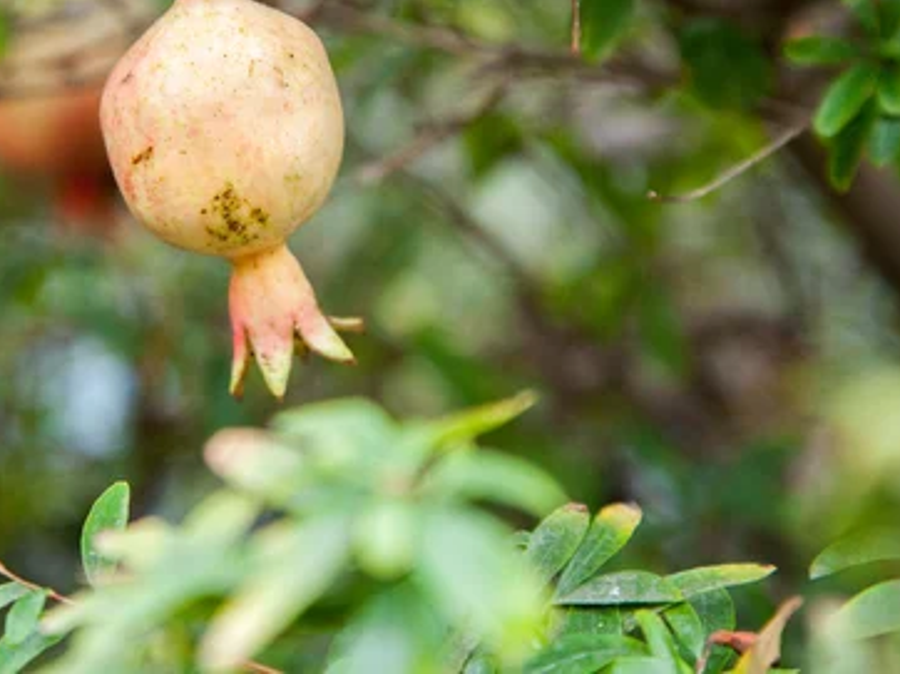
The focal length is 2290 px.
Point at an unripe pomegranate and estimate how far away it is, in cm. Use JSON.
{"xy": [229, 157], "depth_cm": 48.3}
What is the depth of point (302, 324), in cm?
51.1
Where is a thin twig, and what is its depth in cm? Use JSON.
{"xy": [737, 170], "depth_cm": 56.8}
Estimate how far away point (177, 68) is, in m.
0.487
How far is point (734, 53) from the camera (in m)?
0.702
